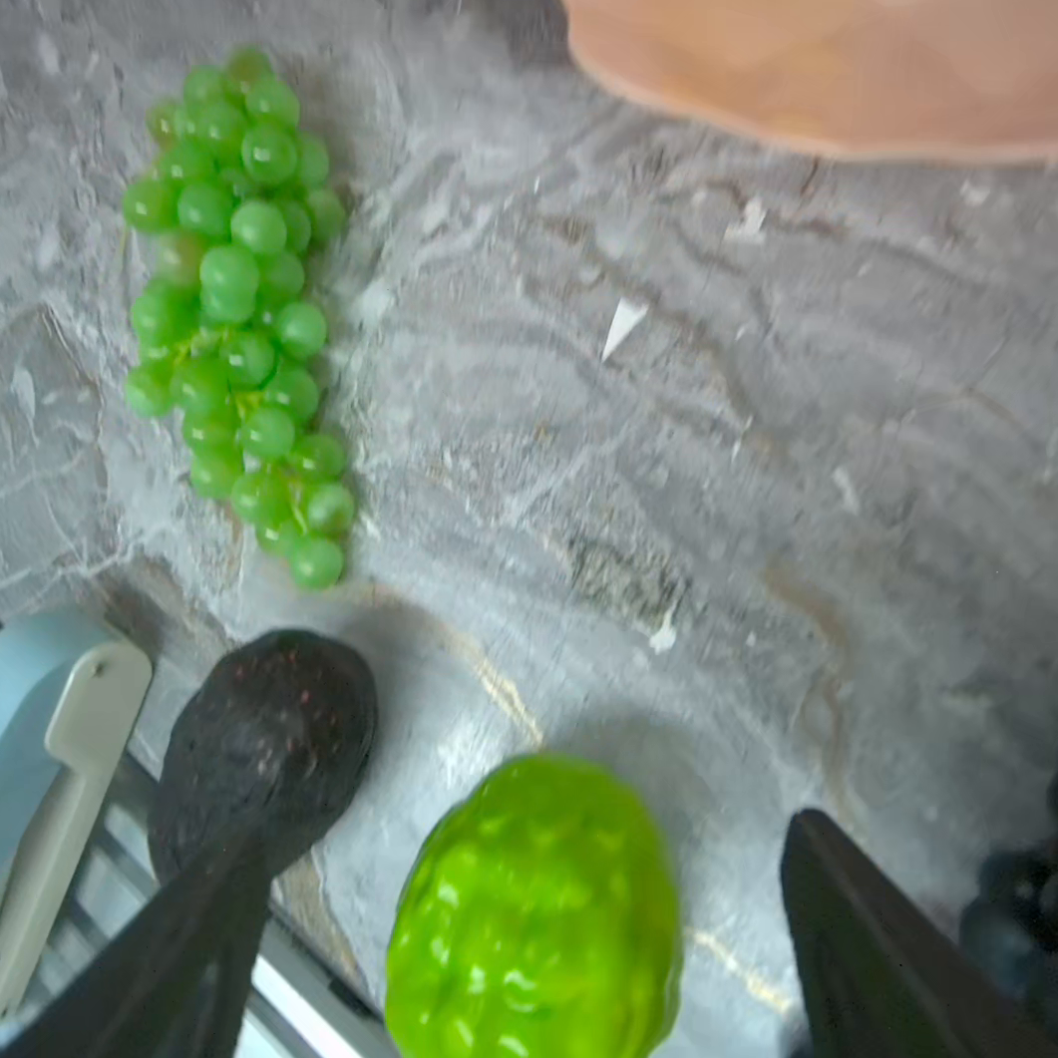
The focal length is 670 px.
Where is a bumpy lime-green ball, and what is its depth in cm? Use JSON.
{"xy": [536, 925], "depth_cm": 14.1}
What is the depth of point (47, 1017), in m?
0.061
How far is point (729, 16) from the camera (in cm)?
20.3
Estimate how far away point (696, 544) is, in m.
0.203
